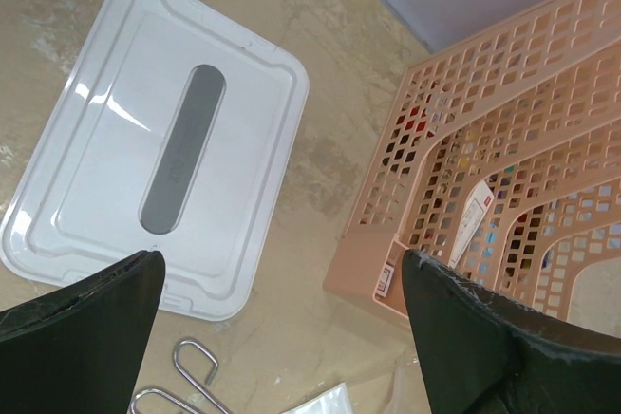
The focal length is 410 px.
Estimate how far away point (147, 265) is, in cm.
13.1
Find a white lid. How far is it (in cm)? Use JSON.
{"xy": [169, 58], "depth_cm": 38.3}
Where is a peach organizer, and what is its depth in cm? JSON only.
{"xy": [535, 110], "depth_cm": 44.0}
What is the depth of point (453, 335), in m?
0.099
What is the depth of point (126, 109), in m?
0.359
